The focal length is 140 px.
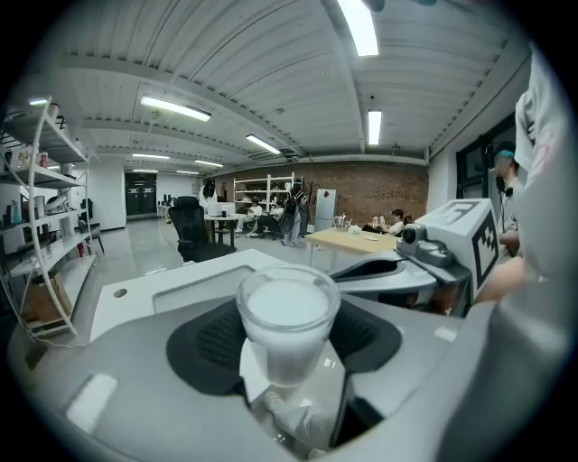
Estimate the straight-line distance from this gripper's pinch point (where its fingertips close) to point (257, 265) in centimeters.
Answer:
39.9

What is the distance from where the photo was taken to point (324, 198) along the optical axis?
9.034 feet

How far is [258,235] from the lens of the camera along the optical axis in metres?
3.022

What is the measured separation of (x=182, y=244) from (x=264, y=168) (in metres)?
3.628

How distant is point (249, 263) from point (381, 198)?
309.8cm

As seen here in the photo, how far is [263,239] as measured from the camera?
2824mm

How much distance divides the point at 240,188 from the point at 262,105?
2.917m

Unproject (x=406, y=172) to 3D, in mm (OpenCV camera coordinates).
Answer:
(2505, -1221, 2223)

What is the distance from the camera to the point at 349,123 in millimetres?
1709

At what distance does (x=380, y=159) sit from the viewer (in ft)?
7.554

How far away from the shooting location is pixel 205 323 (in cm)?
5.5

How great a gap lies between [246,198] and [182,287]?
4037 mm

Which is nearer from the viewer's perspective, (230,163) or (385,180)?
(385,180)

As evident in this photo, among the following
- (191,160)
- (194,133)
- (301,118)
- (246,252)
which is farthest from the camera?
(191,160)

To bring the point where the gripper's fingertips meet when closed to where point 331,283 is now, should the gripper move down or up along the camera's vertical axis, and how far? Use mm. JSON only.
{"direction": "up", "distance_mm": 27}

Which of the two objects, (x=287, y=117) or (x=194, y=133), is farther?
(x=194, y=133)

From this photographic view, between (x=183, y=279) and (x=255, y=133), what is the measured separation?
9.479ft

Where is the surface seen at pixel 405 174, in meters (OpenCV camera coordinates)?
(2.467, -1.183, 2.248)

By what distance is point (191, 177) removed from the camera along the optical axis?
4269 millimetres

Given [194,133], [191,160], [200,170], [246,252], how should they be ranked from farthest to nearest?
[200,170] → [191,160] → [194,133] → [246,252]

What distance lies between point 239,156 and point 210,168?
1301 millimetres

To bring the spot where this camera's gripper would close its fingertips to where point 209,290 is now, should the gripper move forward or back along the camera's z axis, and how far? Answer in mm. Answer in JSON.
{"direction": "forward", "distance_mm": 185}

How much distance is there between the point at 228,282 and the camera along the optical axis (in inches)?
13.29

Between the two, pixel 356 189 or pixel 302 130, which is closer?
pixel 302 130

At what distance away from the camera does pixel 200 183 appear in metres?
4.425

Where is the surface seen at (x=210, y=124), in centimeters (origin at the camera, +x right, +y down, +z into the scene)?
(-137.8, -189.1, 185.9)

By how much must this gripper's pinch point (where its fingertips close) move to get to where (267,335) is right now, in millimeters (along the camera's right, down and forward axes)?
(-18, -5, -56)
